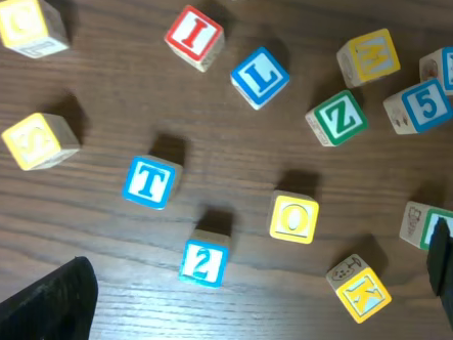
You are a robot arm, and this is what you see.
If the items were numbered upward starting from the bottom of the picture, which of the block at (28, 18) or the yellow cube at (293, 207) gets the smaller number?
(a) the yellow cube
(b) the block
a
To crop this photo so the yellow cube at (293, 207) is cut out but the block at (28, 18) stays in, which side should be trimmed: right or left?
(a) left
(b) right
b
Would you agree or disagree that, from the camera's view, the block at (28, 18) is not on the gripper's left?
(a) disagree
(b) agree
a
